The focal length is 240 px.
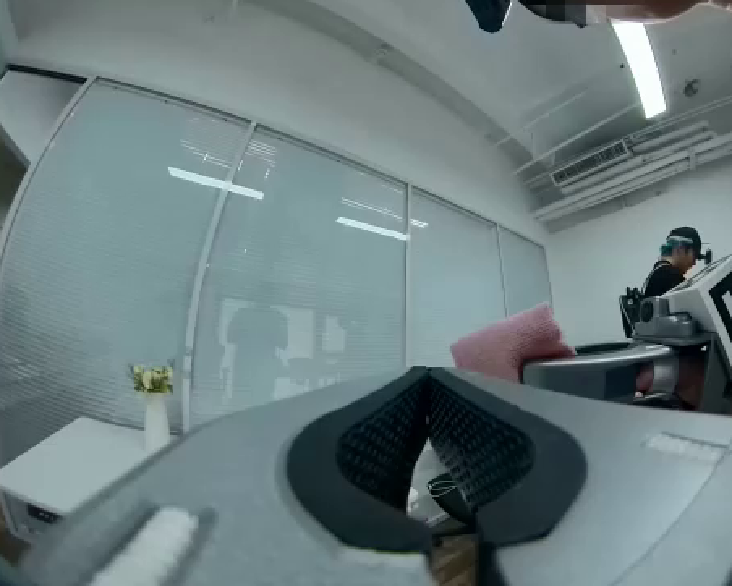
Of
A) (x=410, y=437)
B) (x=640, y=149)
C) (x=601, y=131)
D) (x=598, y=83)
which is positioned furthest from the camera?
(x=601, y=131)

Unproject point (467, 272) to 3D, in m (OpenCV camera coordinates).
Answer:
(0.785, -0.146, 1.796)

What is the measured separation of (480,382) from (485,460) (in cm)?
3.1

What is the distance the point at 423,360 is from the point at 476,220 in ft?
4.26

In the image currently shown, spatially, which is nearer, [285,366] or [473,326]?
[285,366]

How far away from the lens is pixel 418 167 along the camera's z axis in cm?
168.6

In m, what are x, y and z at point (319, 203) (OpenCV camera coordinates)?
(-0.272, -0.495, 1.331)

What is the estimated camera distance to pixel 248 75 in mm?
1152

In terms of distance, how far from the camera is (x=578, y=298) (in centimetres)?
217.3

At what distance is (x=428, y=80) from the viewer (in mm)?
1698

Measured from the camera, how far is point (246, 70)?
3.755ft

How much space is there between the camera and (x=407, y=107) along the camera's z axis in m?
1.71

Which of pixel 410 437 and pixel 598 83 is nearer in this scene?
pixel 410 437

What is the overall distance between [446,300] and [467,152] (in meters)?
1.54

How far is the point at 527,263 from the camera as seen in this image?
7.400 feet

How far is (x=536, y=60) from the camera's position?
1126 mm

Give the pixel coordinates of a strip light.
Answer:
(645, 67)

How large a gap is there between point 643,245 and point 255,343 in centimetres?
357.2
